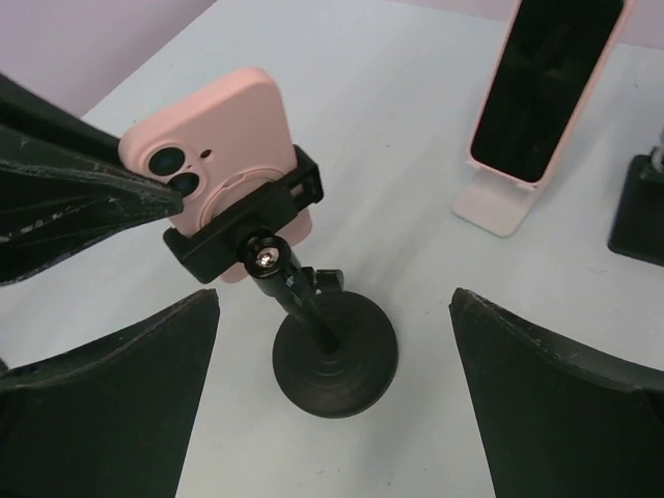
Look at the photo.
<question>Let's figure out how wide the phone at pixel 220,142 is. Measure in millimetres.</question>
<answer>Just about 65 millimetres.</answer>
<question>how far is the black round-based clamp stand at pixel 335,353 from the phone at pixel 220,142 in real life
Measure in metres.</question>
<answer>0.223 metres or so.</answer>
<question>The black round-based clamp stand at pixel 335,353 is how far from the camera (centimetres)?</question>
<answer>That's 35.0 centimetres.</answer>
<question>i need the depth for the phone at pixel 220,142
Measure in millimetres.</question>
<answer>I'd estimate 181 millimetres.</answer>
